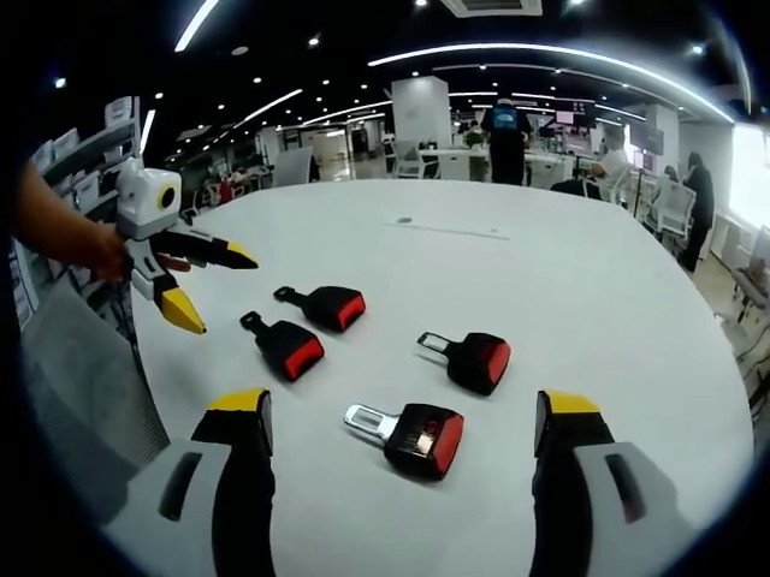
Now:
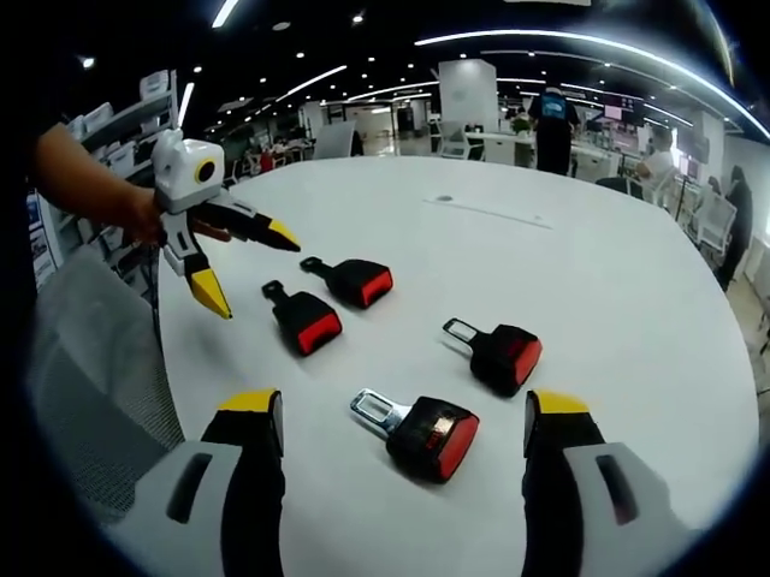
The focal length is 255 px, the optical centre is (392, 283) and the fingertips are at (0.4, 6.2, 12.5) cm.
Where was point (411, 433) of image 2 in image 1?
[404, 437]
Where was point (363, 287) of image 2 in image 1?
[339, 312]
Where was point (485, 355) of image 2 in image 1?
[460, 361]
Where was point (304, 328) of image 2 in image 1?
[289, 355]
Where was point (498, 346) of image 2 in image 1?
[471, 352]
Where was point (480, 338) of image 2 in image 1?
[453, 347]
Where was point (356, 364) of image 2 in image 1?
[342, 383]
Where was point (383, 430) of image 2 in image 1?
[378, 440]
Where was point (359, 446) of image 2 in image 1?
[356, 456]
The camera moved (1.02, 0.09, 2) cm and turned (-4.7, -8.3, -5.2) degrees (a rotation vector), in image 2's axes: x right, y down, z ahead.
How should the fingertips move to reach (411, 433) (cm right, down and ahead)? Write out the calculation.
Match in image 1: (404, 437)
Lens distortion: too large to triangulate
Depth ~ 13.4 cm
Right of the camera ~ 1.1 cm
Down from the camera ~ 9.0 cm
Offset = (right, down, depth) - fingertips = (1.1, 9.0, 13.4) - (0.4, 6.2, 12.5) = (0.7, 2.8, 0.9) cm
Between the fingers? no
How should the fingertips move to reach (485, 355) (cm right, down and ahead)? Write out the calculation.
Match in image 1: (460, 361)
Lens distortion: small
Corrected for the turn = (460, 361) rotated by (4.7, 8.3, 5.2) degrees = (493, 349)
Parallax in x = 493 - 485 = 8 px, too small to triangulate
Depth ~ 18.1 cm
Right of the camera ~ 7.1 cm
Down from the camera ~ 5.5 cm
Offset = (right, down, depth) - fingertips = (7.1, 5.5, 18.1) - (0.4, 6.2, 12.5) = (6.7, -0.7, 5.6) cm
Between the fingers? no
